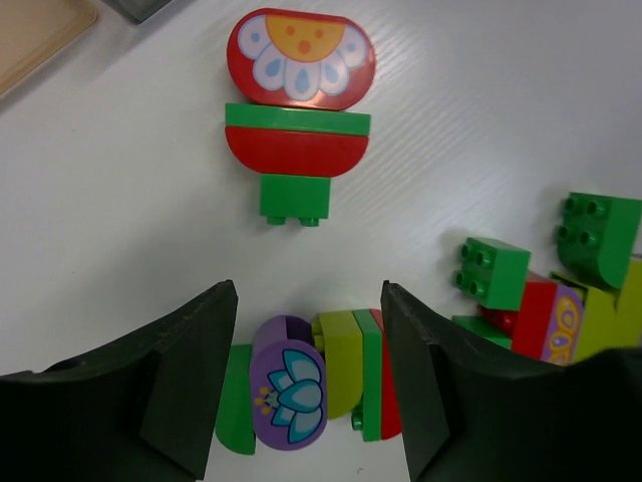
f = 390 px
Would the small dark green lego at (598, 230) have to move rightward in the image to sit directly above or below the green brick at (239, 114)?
No
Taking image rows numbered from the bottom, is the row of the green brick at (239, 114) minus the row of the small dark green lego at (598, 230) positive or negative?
Positive
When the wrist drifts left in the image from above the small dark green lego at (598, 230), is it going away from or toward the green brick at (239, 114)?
Toward
